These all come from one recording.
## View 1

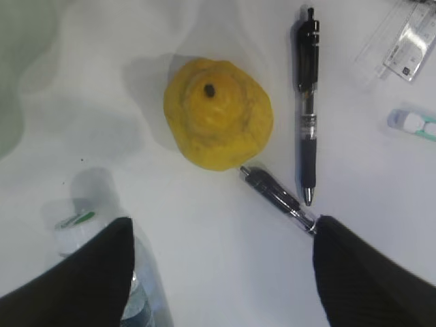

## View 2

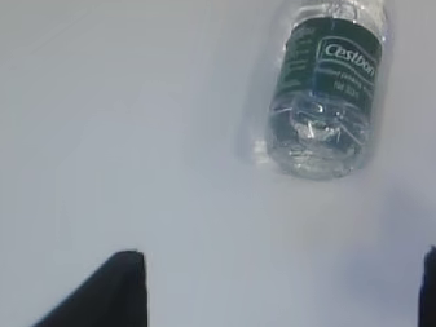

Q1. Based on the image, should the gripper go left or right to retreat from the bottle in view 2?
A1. left

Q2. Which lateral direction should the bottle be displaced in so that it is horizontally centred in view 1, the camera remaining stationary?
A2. right

